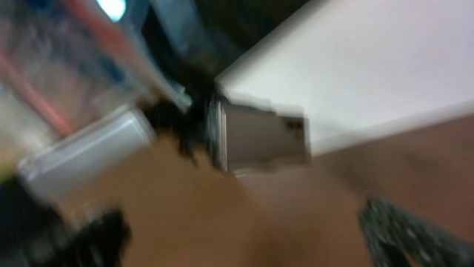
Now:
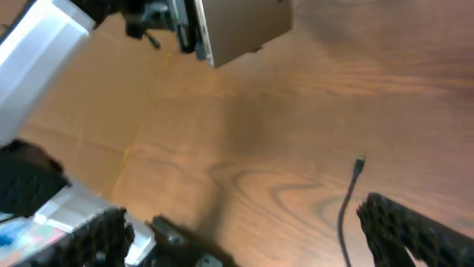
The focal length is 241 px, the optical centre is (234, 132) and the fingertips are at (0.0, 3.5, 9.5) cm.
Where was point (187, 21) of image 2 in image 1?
[214, 138]
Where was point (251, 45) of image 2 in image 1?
[262, 156]
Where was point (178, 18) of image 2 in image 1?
[211, 139]
